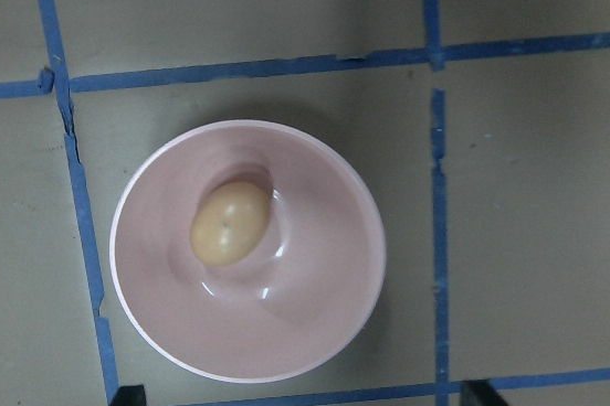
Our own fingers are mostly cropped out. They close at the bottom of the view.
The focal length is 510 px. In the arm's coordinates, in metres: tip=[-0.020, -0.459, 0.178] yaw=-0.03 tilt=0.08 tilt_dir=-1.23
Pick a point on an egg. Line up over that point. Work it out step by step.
Egg: pixel (230, 223)
Going straight down, the gripper lands at: (271, 248)
Error right in the picture ≈ -0.026 m
Error up in the picture ≈ 0.023 m
Picture right, in the arm's axes = (cos(yaw), sin(yaw)) = (cos(-0.03), sin(-0.03)) = (1.000, -0.030)
Picture up, in the arm's axes = (-sin(yaw), cos(yaw)) = (0.030, 1.000)
Move = error right · picture right + error up · picture up = -0.026 · (1.000, -0.030) + 0.023 · (0.030, 1.000) = (-0.025, 0.024) m
Goal = tip + move = (-0.020, -0.459) + (-0.025, 0.024) = (-0.045, -0.435) m
Length of the move = √((-0.025)² + 0.024²) = 0.035 m
Lined up already (within 0.02 m)? 0.035 ≥ 0.02, so no
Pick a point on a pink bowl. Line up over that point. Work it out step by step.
Pink bowl: pixel (264, 317)
Going straight down, the gripper lands at: (271, 248)
Error right in the picture ≈ -0.006 m
Error up in the picture ≈ -0.039 m
Picture right, in the arm's axes = (cos(yaw), sin(yaw)) = (cos(-0.03), sin(-0.03)) = (1.000, -0.030)
Picture up, in the arm's axes = (-sin(yaw), cos(yaw)) = (0.030, 1.000)
Move = error right · picture right + error up · picture up = -0.006 · (1.000, -0.030) + (-0.039) · (0.030, 1.000) = (-0.007, -0.039) m
Goal = tip + move = (-0.020, -0.459) + (-0.007, -0.039) = (-0.027, -0.498) m
Length of the move = √((-0.007)² + (-0.039)²) = 0.040 m
Lined up already (within 0.02 m)? 0.040 ≥ 0.02, so no
